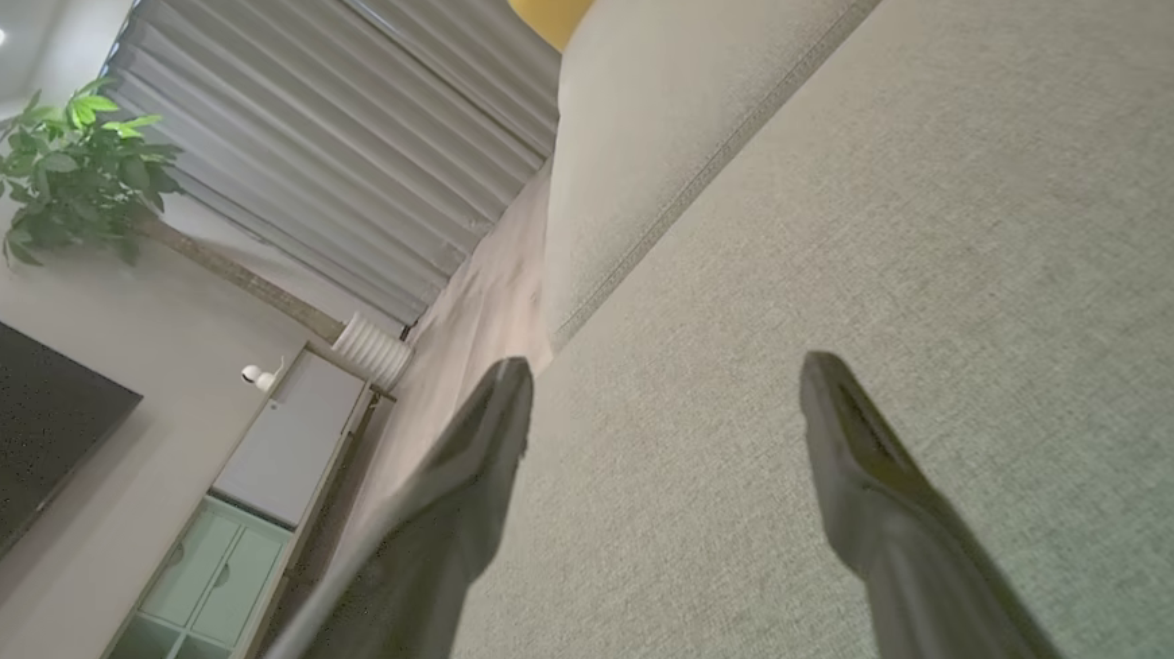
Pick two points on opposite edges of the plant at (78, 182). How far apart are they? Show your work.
Actual size ≈ 72.9 cm
Edges: (24, 262), (120, 121)
Size in the image = √((120 - 24)² + (262 - 121)²) = 171 px
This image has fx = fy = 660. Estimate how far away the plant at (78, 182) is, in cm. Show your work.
Distance from the camera = focal length × actual size / size in the image = 660 × 72.9 / 171 = 281.4 cm
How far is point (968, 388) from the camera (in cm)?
18.3
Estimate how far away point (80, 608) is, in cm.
202.6
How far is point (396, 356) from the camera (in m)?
3.528
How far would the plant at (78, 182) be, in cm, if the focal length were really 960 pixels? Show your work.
Distance from the camera = focal length × actual size / size in the image = 960 × 72.9 / 171 = 409.3 cm
